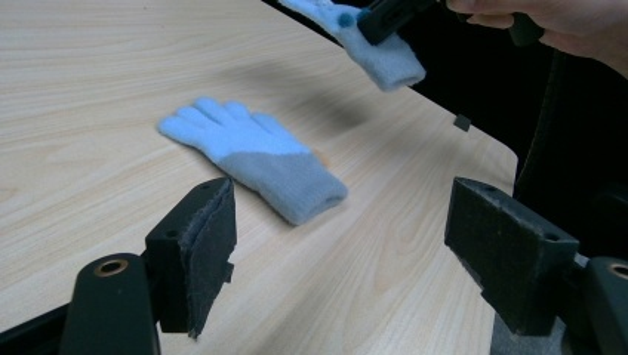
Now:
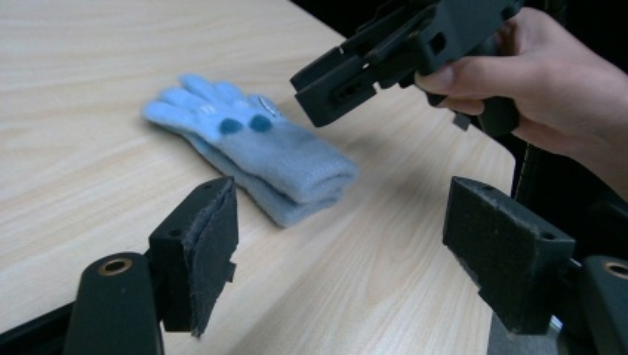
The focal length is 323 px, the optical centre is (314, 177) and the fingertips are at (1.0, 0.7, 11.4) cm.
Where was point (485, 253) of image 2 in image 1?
[468, 234]
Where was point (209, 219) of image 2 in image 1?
[221, 201]
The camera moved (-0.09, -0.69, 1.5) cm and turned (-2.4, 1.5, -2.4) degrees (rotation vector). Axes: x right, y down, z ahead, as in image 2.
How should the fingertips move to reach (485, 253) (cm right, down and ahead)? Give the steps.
In image 1: (468, 234)
Lens distortion: small
With the camera's turn undone = (468, 234) rotated by (2.4, -1.5, 2.4) degrees = (455, 226)
Shift in x = 455 - 485 = -30 px
Pixels from centre = 455 - 314 = 141 px
Depth = (focal length · move right - pixels from centre · move ahead) / shift = (323 · (-0.09) - 141 · 1.5) / (-30) = (-29.07 - 211.5) / (-30) = -240.57 / (-30) = 8.0 cm
Right of the camera = (x - centre x) · depth / focal length = (485 - 314) · 8.0 / 323 = 4.2 cm
Down from the camera = (y - centre y) · depth / focal length = (253 - 177) · 8.0 / 323 = 1.9 cm
Offset = (right, down, depth) - fingertips = (4.2, 1.9, 8.0) - (1.0, 0.7, 11.4) = (3.2, 1.2, -3.4) cm
If I closed now, would that point be between the fingertips? maybe
